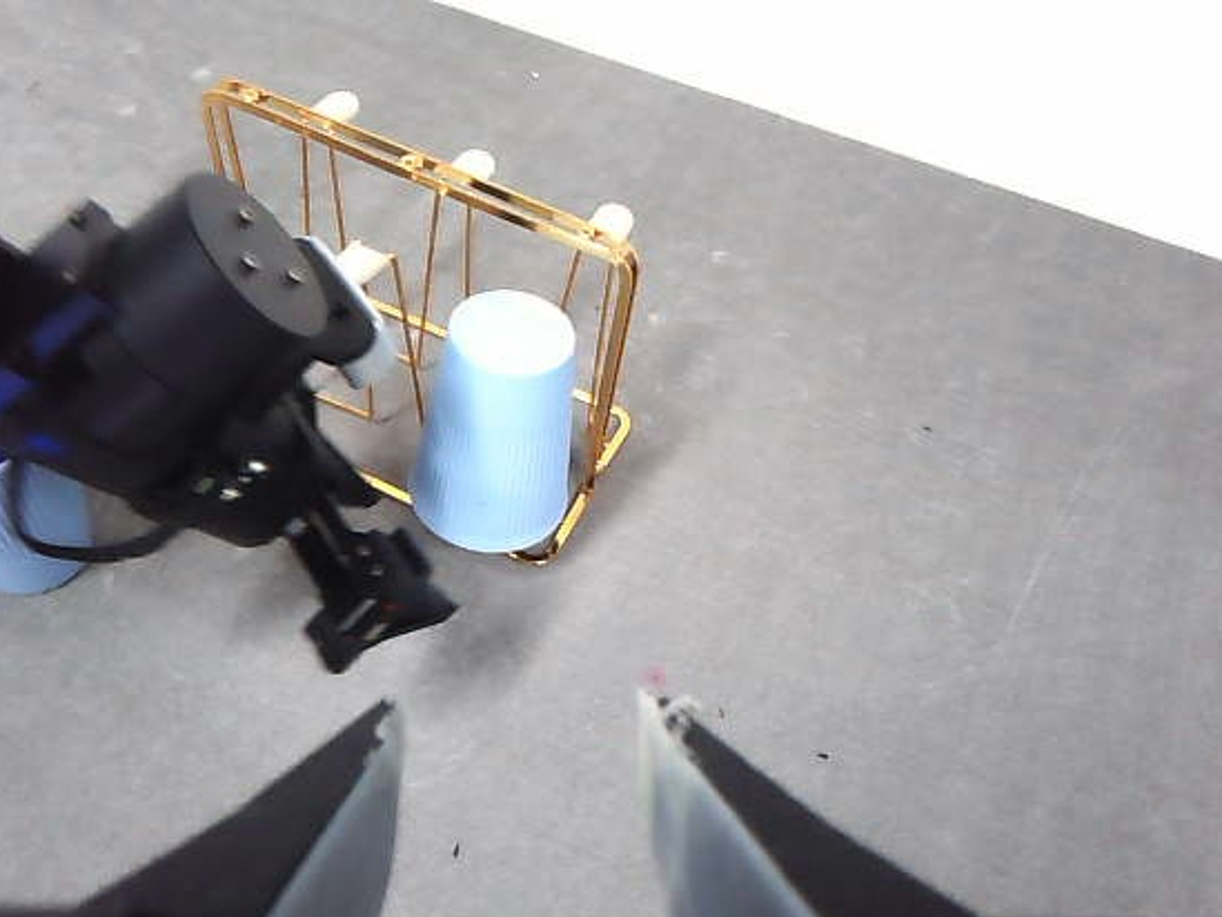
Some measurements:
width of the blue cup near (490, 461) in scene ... 7 cm
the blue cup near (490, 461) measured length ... 12 cm
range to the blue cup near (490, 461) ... 45 cm
